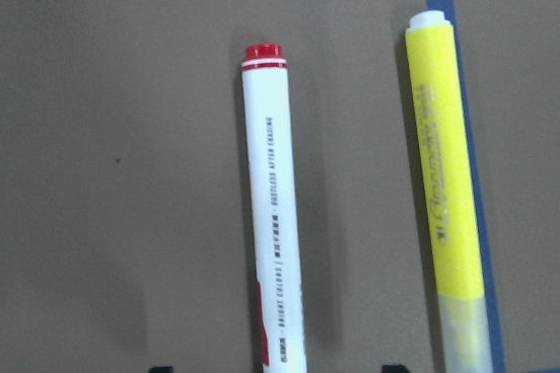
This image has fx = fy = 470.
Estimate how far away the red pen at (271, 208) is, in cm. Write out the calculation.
Real span ~ 1.5 cm
Opposite edges: (252, 210), (296, 207)
Apparent span = sqrt((296 - 252)**2 + (210 - 207)**2) = 44 px
Distance from the camera = focal length * real span / apparent span = 470 * 1.5 / 44 = 16.0 cm
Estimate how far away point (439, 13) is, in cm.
16.2
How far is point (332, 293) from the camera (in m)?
0.173
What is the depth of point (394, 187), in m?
0.173
